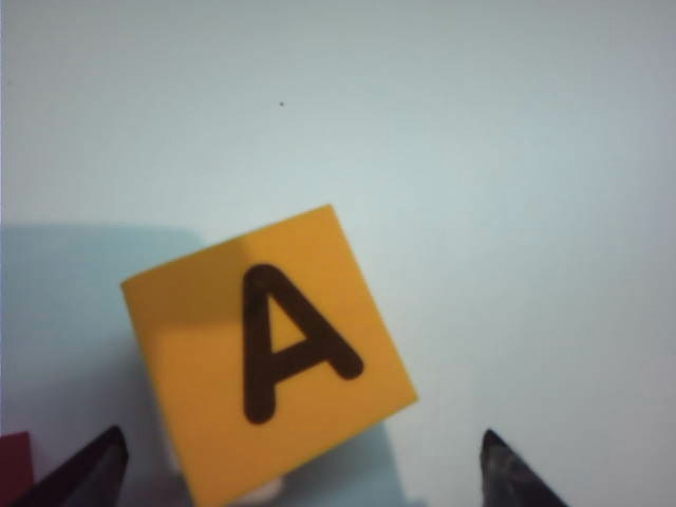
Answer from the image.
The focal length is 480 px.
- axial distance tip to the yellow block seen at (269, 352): 0.9 centimeters
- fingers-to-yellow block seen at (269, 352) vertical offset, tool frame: up: 1.6 centimeters
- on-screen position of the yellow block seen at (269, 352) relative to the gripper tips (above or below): above
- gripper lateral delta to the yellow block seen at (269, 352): left: 0.6 centimeters
